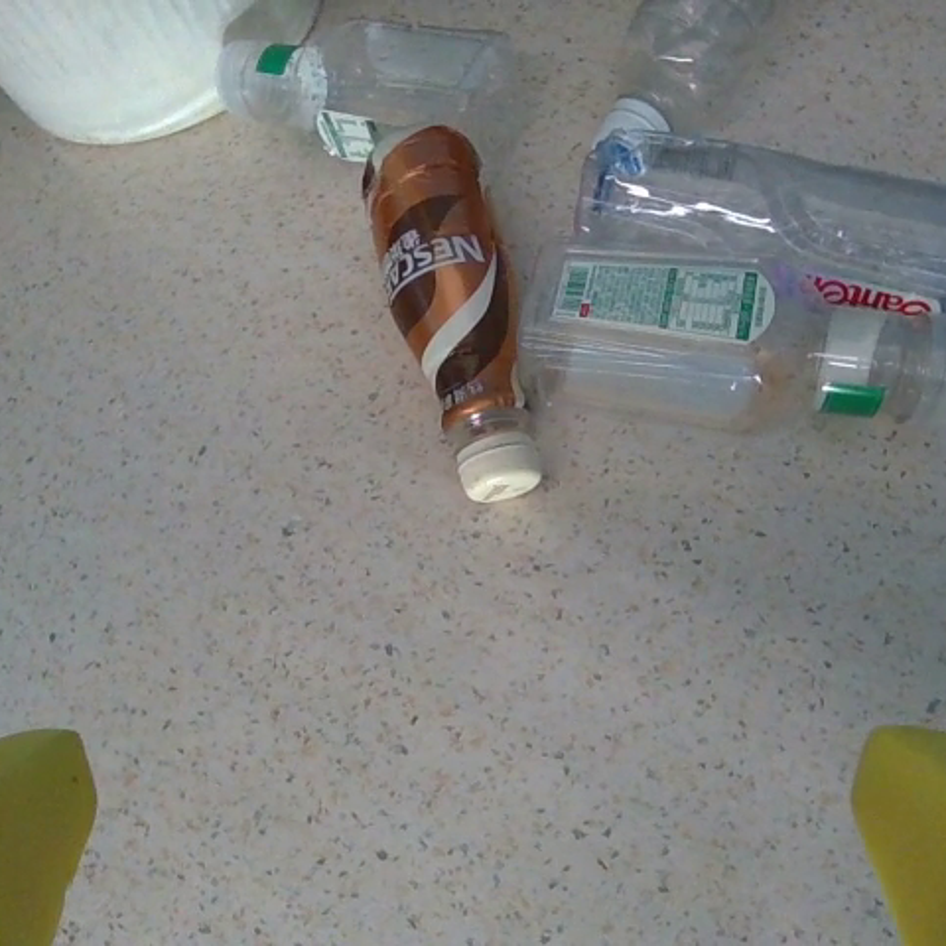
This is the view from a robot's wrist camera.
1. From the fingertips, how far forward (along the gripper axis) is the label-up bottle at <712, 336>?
19.8 centimetres.
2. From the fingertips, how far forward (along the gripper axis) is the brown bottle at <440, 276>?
24.5 centimetres.
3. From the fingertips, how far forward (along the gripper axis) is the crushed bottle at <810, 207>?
24.4 centimetres.
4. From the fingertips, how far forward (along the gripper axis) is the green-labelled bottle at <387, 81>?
34.0 centimetres.
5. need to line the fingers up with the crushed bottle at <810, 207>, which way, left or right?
Right.
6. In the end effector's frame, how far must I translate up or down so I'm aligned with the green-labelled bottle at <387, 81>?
Up 8.1 centimetres.
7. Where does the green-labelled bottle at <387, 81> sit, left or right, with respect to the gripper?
Left.
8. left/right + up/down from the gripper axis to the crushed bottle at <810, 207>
Right 13.4 centimetres; up 3.6 centimetres.
